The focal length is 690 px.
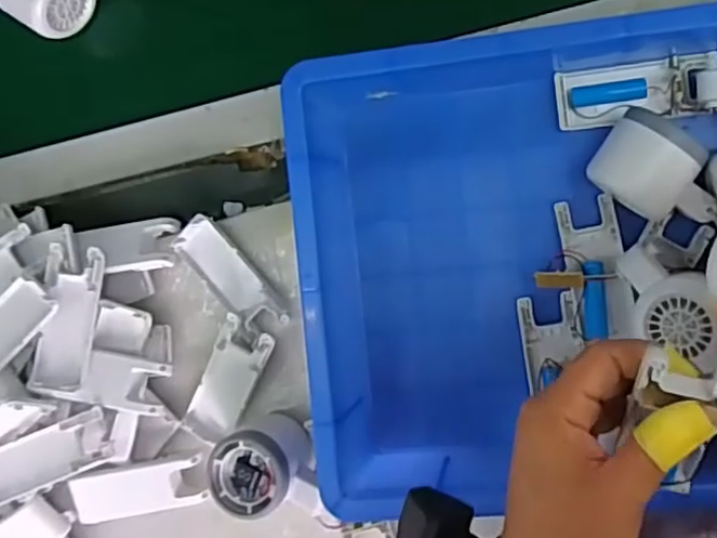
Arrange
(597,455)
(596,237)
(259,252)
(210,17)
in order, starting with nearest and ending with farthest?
1. (597,455)
2. (596,237)
3. (259,252)
4. (210,17)

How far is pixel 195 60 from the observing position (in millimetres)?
608

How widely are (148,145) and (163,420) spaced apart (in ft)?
0.698

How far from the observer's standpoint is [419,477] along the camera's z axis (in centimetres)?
46.4

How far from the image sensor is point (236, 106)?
1.773 ft

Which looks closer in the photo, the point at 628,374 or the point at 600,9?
the point at 628,374

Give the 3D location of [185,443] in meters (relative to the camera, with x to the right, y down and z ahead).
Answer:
(-0.127, 0.129, 0.559)

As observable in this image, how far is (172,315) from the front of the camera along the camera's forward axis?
1.827ft

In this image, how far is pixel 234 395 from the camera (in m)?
0.537

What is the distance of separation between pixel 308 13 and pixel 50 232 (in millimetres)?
274

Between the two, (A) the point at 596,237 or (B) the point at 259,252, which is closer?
(A) the point at 596,237

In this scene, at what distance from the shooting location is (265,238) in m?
0.530

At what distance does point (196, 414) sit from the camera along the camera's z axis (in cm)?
55.4

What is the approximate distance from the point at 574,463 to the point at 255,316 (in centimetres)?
29.1

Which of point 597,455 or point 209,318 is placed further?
point 209,318

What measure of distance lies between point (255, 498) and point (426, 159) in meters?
0.259

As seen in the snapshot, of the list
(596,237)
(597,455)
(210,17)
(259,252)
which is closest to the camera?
(597,455)

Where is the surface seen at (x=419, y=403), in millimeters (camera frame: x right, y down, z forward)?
(47, 94, 507)

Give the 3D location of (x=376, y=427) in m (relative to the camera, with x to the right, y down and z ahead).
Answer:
(0.016, 0.110, 0.509)

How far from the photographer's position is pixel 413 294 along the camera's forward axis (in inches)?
19.68

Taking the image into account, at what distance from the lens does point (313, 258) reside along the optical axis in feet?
1.450

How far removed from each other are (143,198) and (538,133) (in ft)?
1.001

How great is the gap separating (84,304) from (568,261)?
0.350m
